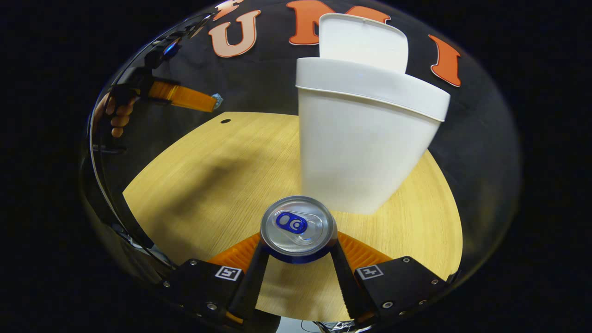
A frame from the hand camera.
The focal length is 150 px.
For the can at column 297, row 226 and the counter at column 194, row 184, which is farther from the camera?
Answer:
The counter is further away.
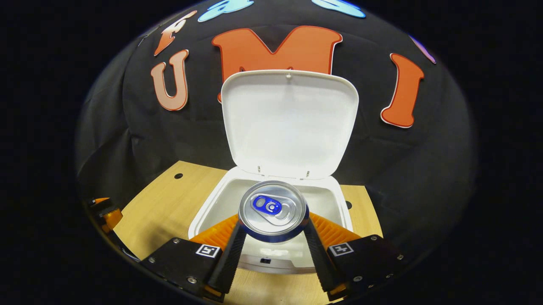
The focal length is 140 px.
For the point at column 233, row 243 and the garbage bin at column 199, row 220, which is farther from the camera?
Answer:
The garbage bin at column 199, row 220 is further away.
